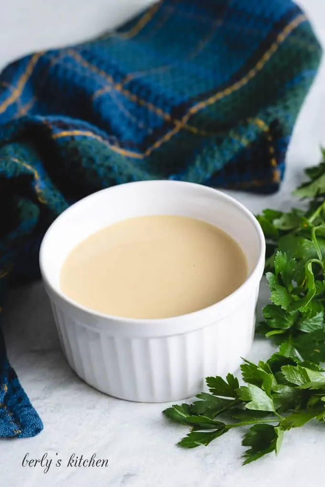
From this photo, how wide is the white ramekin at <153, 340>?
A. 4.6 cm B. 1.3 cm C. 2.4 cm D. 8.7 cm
D
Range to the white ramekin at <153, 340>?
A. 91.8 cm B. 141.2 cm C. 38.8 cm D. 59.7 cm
C
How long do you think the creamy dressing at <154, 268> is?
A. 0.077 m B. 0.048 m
A
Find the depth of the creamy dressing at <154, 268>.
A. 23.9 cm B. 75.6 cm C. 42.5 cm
C
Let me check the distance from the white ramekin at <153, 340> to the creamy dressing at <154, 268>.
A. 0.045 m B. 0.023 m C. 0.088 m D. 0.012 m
A
